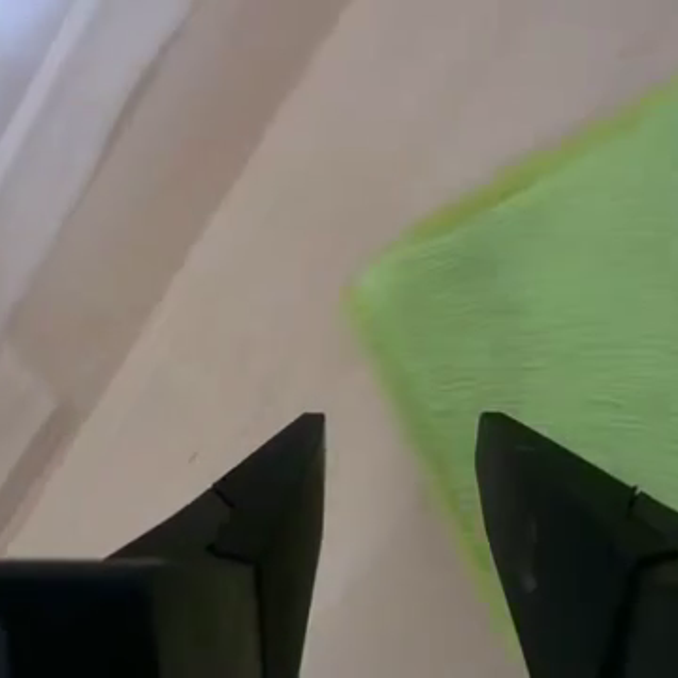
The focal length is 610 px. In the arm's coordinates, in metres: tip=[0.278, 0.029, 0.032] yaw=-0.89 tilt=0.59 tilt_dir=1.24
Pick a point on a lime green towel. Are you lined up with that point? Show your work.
Lime green towel: pixel (671, 298)
Where the gripper would land: (443, 446)
Gap right in the image ≈ 0.051 m
Gap up in the image ≈ 0.032 m
Image right, in the arm's axes = (cos(yaw), sin(yaw)) = (cos(-0.89), sin(-0.89)) = (0.629, -0.777)
Image up, in the arm's axes = (-sin(yaw), cos(yaw)) = (0.777, 0.629)
Move = gap right × image right + gap up × image up = 0.051 × (0.629, -0.777) + 0.032 × (0.777, 0.629) = (0.057, -0.019) m
New position = tip + move = (0.278, 0.029) + (0.057, -0.019) = (0.335, 0.010) m
Distance to move = √(0.057² + (-0.019)²) = 0.060 m
Lined up (within 0.02 m)? 0.060 ≥ 0.02, so no
